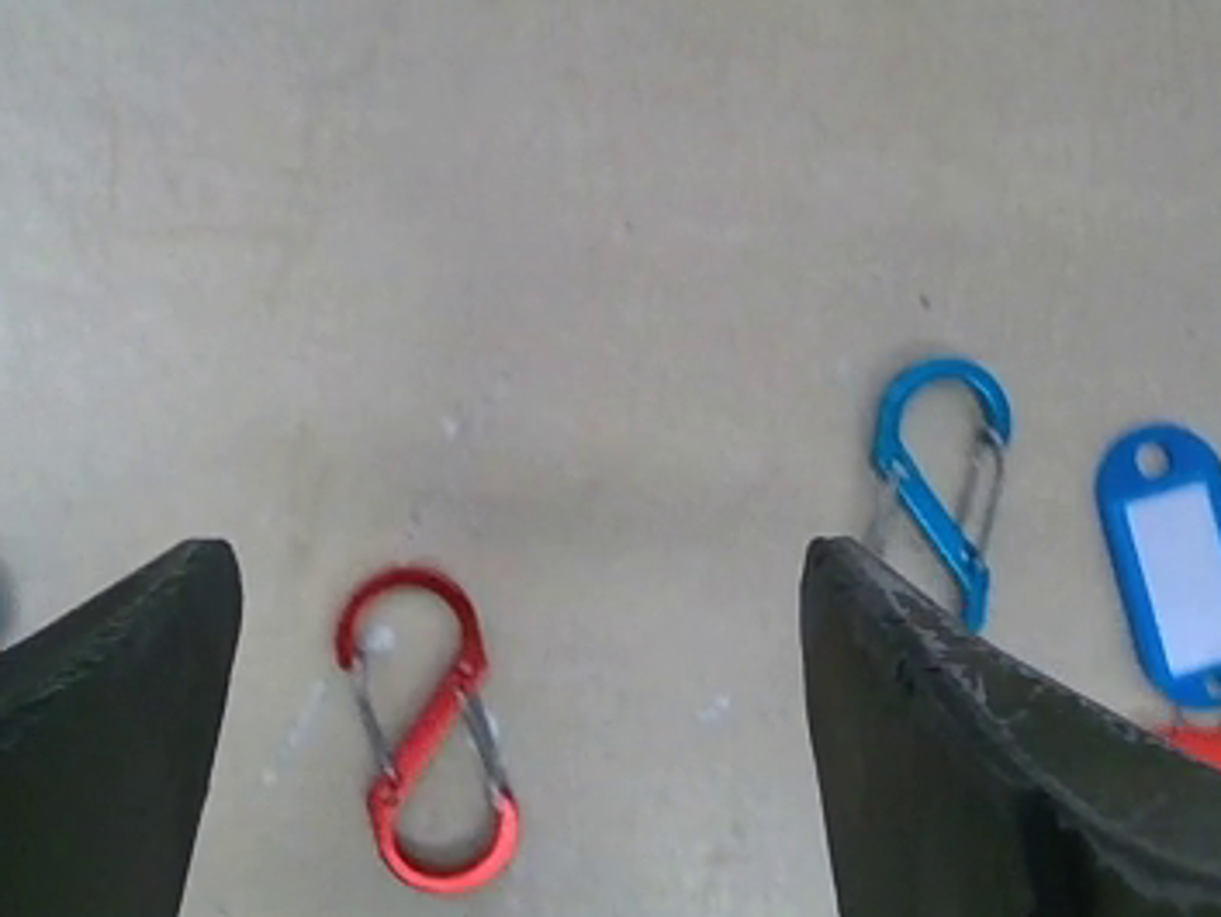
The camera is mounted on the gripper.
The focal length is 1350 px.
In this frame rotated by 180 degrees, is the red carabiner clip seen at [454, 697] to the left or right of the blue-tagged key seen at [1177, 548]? right
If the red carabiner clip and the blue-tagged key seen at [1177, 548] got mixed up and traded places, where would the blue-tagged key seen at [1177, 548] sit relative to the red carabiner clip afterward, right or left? left
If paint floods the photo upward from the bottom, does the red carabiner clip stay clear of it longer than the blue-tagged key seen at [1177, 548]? no
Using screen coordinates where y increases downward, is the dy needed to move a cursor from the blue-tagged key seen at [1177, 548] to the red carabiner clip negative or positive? positive
